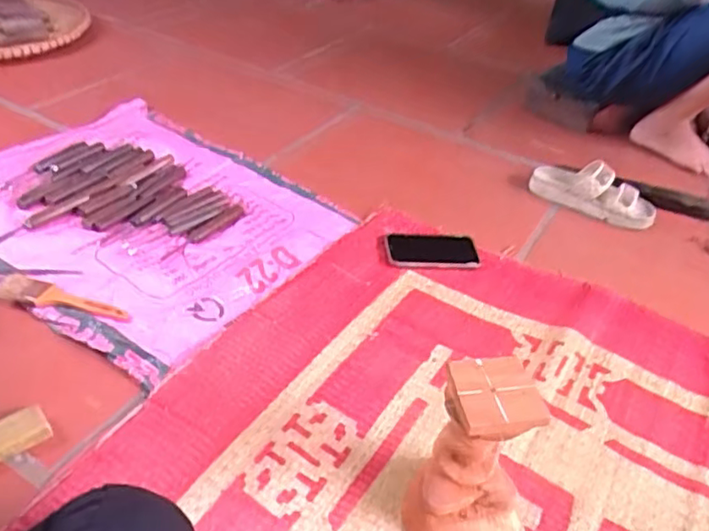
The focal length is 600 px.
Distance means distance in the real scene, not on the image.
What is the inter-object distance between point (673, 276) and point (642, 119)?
425 mm

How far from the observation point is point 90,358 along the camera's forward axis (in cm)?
73.6

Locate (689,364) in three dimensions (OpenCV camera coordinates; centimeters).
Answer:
(44.9, 13.3, 80.7)

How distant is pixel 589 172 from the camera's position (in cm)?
106.6

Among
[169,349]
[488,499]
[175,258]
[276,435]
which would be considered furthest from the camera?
[175,258]

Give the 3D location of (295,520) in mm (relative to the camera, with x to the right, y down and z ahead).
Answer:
(-60, 260, 614)

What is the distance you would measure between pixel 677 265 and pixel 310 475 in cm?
69.6

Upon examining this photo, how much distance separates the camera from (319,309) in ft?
2.704

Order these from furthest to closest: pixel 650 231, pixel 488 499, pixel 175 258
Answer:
pixel 650 231, pixel 175 258, pixel 488 499

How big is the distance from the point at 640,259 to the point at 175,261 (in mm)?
735

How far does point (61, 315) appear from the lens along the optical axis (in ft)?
2.524

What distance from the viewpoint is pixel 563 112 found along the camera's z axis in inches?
50.41

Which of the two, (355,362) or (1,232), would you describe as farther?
(1,232)

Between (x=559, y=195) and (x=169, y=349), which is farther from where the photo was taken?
(x=559, y=195)

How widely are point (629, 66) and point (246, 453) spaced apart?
3.269ft

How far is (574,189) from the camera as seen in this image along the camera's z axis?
106.2cm

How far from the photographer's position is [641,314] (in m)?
0.875

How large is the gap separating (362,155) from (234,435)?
0.588 m

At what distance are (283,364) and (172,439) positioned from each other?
157 mm

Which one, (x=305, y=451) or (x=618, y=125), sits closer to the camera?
(x=305, y=451)

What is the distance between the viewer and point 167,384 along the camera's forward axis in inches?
28.00

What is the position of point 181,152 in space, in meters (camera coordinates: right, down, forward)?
(-0.309, -0.202, 1.075)

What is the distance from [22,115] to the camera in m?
1.086
